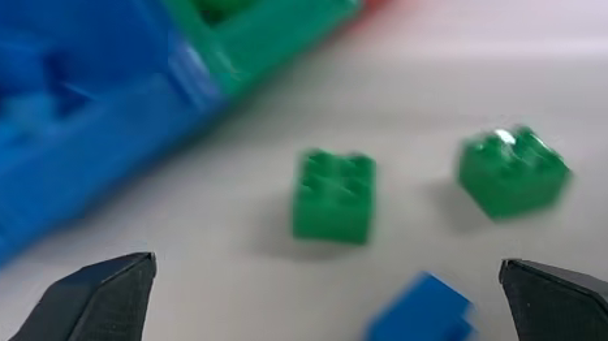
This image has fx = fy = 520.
### Considering only the vertical axis of the image, is the green block at (335,186) down or up from the blue block at (410,340)?
Up

### Is the green block at (335,186) more than 0.06 metres in width?
No

### Does the blue block at (410,340) need moving right or left to be centred horizontally in the frame?
Left

